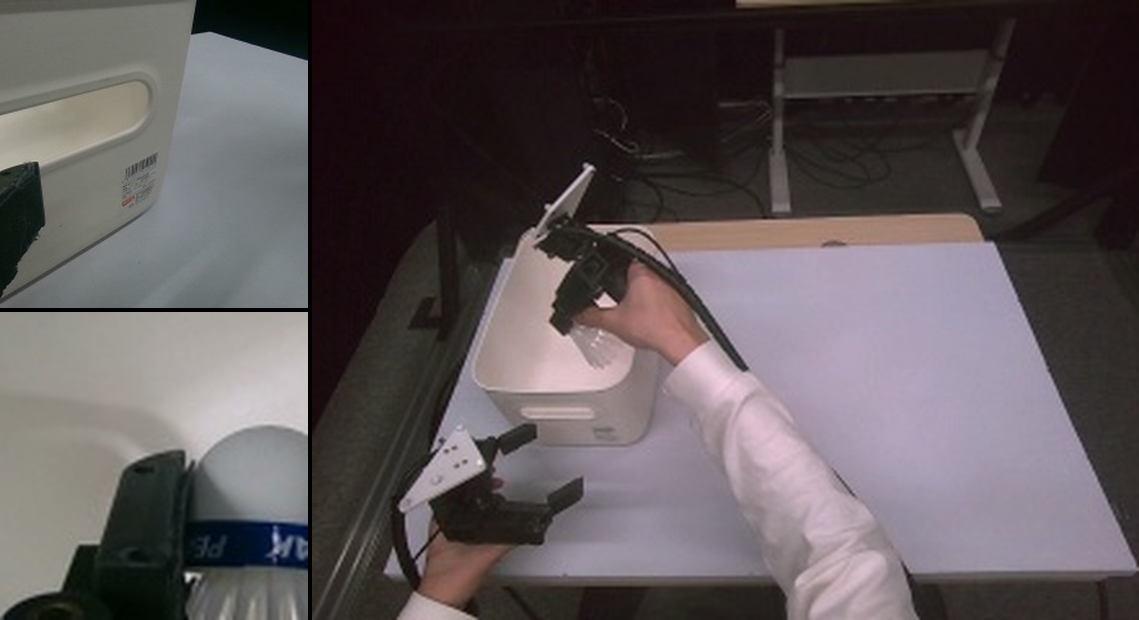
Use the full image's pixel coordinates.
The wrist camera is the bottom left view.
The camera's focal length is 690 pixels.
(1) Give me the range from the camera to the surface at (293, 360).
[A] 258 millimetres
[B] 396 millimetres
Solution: [A]
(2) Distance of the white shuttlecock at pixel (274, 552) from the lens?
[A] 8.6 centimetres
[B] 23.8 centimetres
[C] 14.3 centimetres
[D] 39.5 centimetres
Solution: [A]
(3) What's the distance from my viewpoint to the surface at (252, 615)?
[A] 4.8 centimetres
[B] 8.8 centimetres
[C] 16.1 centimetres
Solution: [B]
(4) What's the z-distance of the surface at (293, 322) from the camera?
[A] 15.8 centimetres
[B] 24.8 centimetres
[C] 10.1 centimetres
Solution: [B]
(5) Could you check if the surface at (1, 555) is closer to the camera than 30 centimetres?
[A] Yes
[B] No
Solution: [A]
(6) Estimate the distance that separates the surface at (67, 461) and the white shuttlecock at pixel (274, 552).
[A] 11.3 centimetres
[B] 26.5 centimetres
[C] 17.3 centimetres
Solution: [C]
